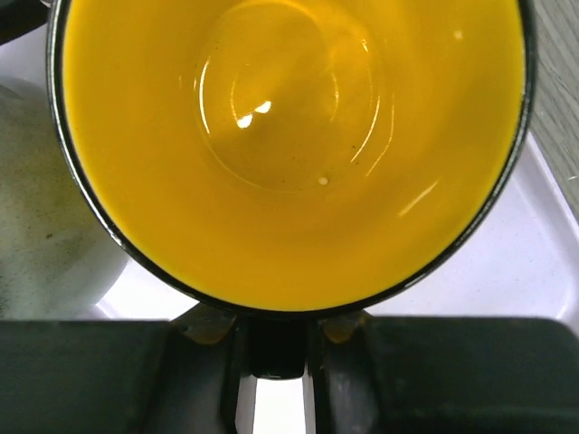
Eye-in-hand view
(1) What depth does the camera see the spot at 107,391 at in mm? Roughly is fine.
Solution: ~31 millimetres.
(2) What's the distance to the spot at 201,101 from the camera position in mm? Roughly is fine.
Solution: ~123 millimetres.
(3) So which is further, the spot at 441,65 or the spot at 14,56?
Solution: The spot at 14,56.
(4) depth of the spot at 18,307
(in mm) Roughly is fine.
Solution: ~92 millimetres.
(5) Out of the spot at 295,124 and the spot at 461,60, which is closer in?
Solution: The spot at 461,60.
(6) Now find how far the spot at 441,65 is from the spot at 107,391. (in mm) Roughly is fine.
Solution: ~96 millimetres.
